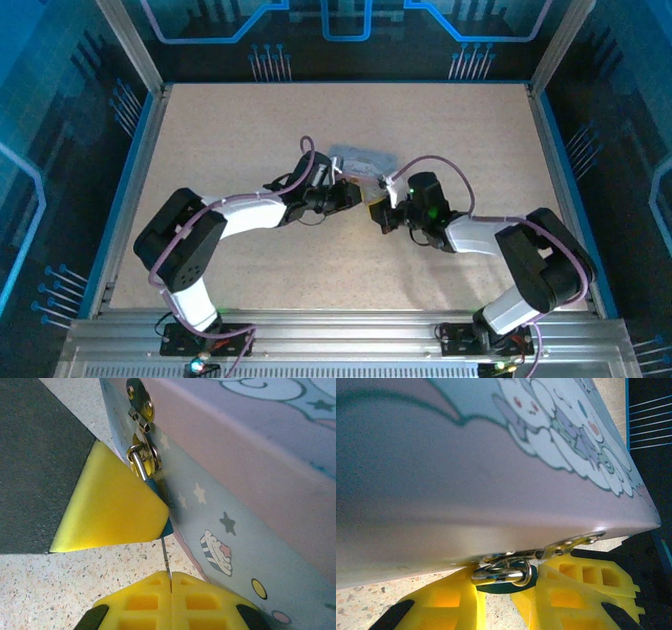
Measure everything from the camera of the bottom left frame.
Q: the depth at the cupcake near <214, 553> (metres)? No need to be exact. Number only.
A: 0.08
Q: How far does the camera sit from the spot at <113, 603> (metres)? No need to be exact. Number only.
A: 0.07
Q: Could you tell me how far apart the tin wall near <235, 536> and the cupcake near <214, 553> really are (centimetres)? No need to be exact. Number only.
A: 2
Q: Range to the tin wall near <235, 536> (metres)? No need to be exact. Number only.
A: 0.06
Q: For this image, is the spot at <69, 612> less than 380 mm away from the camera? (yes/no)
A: Yes
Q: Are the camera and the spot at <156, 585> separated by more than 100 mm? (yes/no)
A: No
